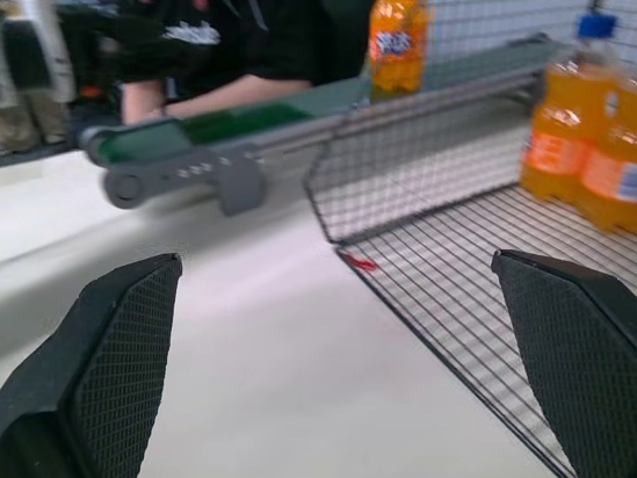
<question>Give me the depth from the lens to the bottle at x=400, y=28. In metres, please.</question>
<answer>about 0.485 m</answer>
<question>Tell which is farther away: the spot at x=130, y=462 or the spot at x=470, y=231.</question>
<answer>the spot at x=470, y=231</answer>
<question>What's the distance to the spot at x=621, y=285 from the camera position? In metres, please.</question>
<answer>about 0.075 m</answer>
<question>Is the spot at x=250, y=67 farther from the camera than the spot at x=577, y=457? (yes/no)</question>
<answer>yes</answer>
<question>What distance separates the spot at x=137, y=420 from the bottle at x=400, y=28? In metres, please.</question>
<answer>about 0.497 m</answer>
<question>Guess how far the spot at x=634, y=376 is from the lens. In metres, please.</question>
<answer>about 0.064 m</answer>
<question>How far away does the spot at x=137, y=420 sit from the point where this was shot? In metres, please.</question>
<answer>about 0.073 m</answer>
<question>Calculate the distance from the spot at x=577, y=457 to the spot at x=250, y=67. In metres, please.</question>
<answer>about 0.854 m</answer>
